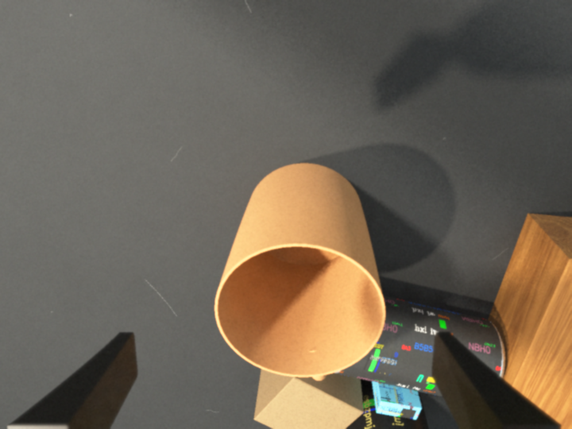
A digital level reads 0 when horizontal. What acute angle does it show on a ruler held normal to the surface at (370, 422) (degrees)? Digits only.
0
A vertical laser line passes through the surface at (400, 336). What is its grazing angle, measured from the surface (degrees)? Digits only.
42
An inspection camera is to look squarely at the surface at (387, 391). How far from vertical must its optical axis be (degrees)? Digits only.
90
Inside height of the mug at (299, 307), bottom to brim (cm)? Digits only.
11.1
